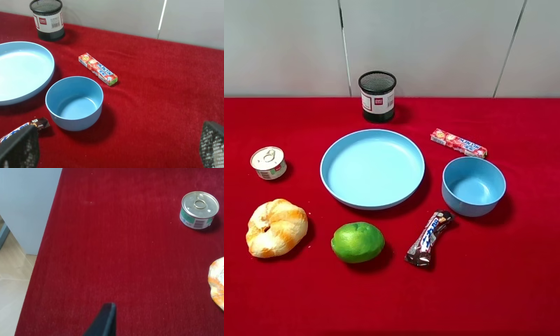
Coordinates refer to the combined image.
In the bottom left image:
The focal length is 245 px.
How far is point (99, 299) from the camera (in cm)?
37.2
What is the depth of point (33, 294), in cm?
37.7
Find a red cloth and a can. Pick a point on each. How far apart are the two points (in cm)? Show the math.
Red cloth: pixel (116, 243), depth: about 43.3 cm
Can: pixel (200, 209), depth: about 43.4 cm
Difference in the image plane: about 15.7 cm
Depth difference = 43.4 - 43.3 = 0.1 cm
Distance = sqrt(difference in the image plane^2 + depth difference^2) = sqrt(15.7^2 + 0.1^2) = 15.7 cm
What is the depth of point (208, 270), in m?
0.400
